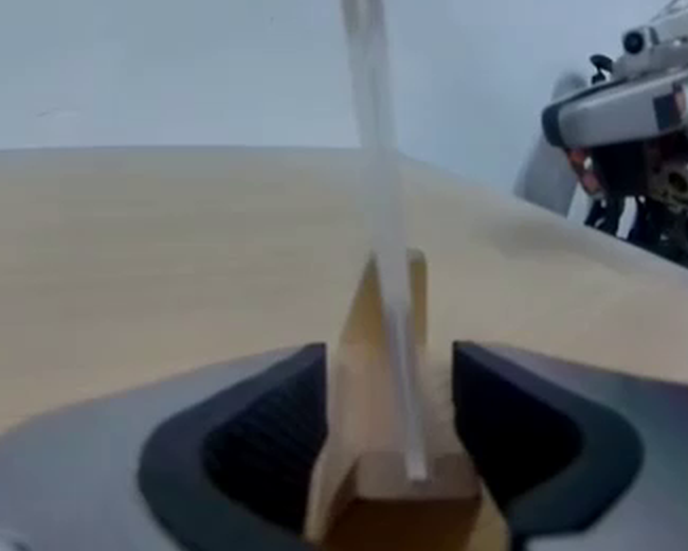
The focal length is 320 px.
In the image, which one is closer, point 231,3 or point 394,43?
point 231,3

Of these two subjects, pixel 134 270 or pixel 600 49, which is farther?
pixel 600 49

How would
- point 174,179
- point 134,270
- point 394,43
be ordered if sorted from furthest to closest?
point 394,43 → point 174,179 → point 134,270

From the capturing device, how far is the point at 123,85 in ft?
1.431

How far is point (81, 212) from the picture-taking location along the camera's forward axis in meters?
0.263

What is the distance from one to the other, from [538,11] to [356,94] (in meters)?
0.718

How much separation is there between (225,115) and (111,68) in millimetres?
225

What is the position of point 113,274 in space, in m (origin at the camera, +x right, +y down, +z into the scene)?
(-0.158, 0.006, 0.200)

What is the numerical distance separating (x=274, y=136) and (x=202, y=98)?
0.160 m

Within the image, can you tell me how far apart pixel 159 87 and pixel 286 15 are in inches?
10.89

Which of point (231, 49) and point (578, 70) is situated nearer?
point (231, 49)

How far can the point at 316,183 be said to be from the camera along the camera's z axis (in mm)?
428

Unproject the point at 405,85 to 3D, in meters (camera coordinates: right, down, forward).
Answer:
(0.142, -0.441, 0.648)

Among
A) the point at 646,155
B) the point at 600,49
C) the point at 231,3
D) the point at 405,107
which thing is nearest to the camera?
the point at 646,155

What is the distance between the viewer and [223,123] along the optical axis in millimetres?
545

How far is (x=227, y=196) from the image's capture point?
1.141 feet

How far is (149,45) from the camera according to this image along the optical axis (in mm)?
416

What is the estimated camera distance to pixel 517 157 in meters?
0.911

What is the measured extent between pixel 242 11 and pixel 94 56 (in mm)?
277

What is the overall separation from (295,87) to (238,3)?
0.198m

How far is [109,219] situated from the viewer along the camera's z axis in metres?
0.262

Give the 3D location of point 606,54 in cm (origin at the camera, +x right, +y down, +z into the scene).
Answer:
(111.6, -87.1, 86.4)

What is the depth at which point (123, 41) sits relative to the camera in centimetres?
39.4
